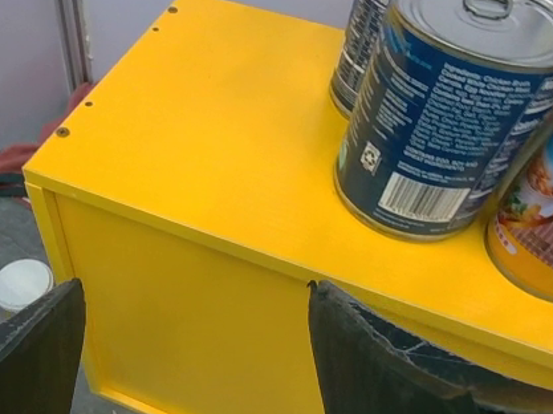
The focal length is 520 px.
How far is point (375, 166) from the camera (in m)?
0.258
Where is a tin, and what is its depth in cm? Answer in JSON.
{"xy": [483, 45], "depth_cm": 20.8}
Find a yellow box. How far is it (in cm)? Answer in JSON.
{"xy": [184, 195], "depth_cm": 29.4}
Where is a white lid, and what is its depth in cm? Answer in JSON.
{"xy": [23, 280], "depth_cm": 57.4}
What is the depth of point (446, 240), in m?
0.282
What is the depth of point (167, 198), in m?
0.292
